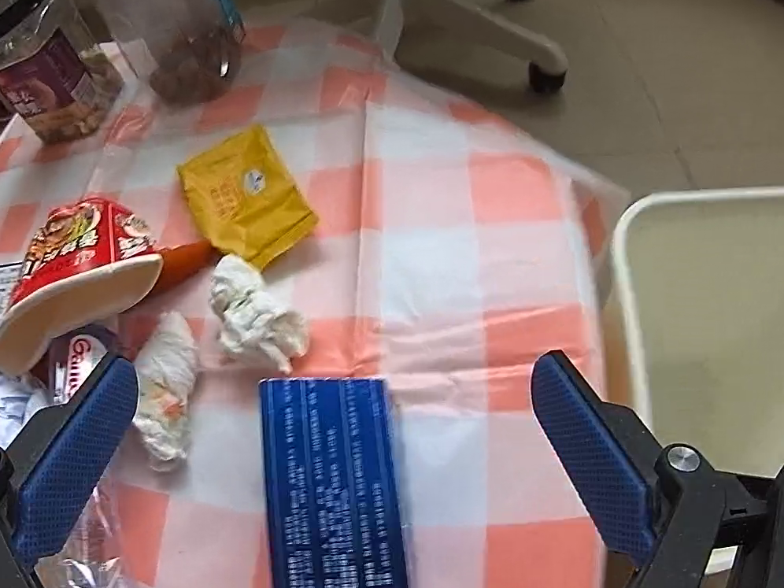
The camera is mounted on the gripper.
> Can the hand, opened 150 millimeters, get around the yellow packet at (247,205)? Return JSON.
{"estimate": true}
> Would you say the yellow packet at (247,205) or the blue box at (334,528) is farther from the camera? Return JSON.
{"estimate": "yellow packet"}
